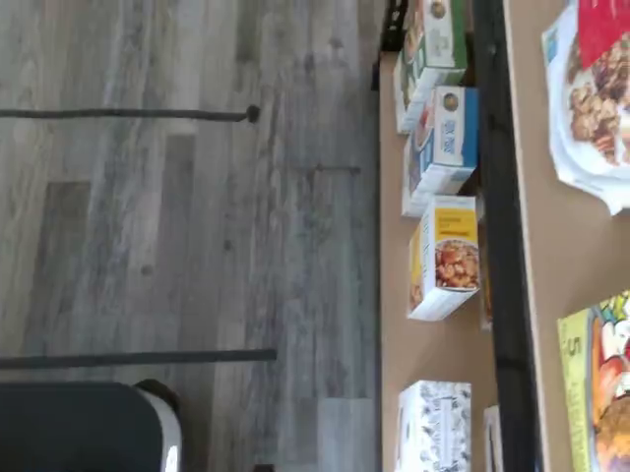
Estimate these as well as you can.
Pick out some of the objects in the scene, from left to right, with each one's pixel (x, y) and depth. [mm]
green and white box: [433, 54], 857 mm
white patterned box: [434, 431], 723 mm
blue and white box: [441, 152], 823 mm
yellow and white box: [444, 256], 779 mm
yellow food box: [595, 342], 257 mm

